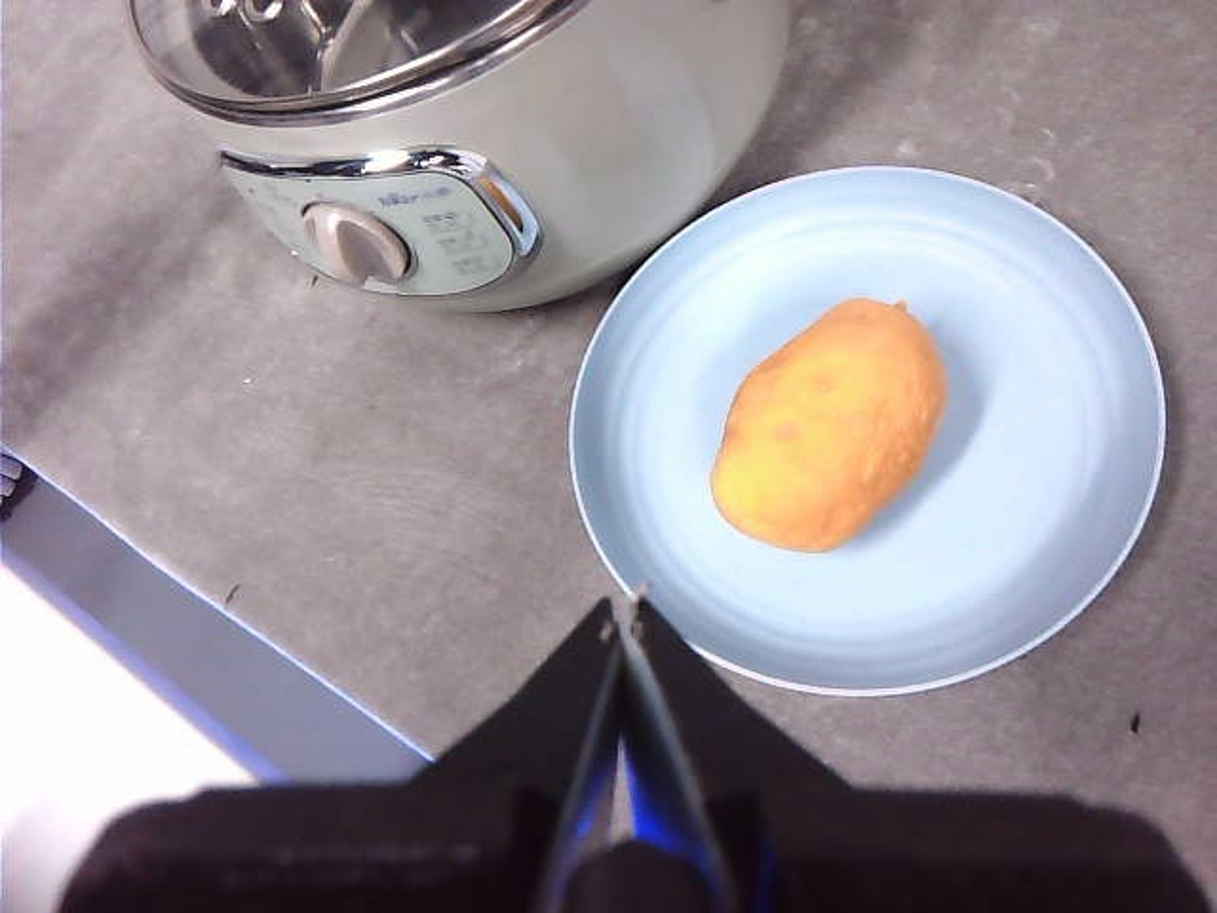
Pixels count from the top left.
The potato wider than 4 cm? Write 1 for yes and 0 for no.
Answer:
1
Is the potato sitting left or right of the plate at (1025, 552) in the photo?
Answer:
left
